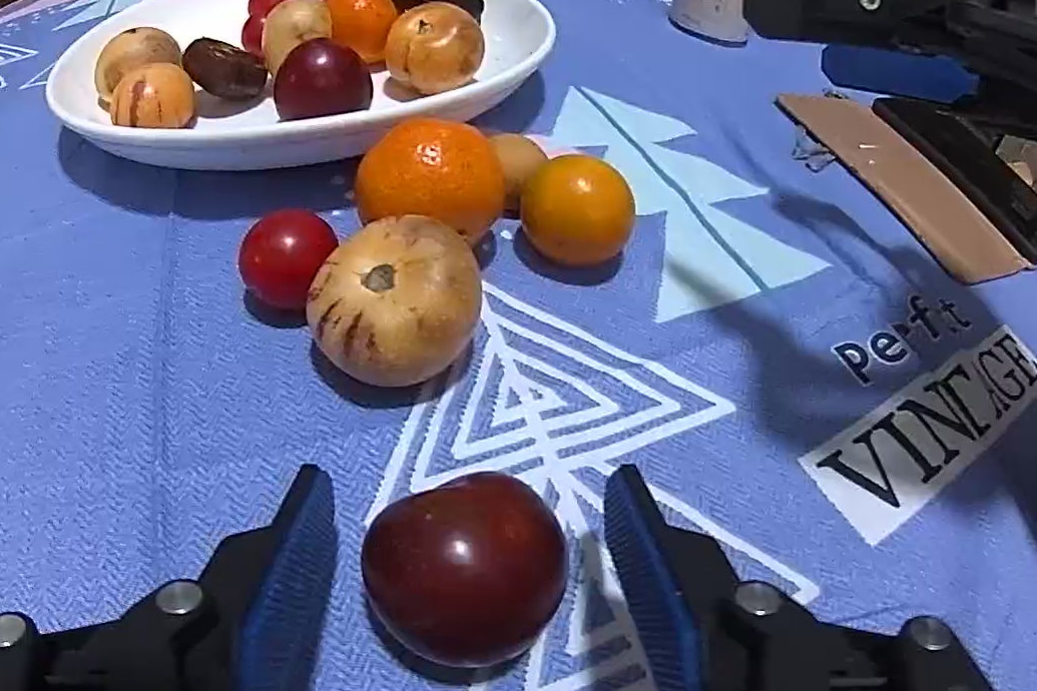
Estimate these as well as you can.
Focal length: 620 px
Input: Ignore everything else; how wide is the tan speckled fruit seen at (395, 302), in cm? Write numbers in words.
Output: five centimetres
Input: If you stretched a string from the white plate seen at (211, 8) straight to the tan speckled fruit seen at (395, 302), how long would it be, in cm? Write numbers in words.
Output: thirty centimetres
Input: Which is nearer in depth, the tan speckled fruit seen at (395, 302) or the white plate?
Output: the tan speckled fruit
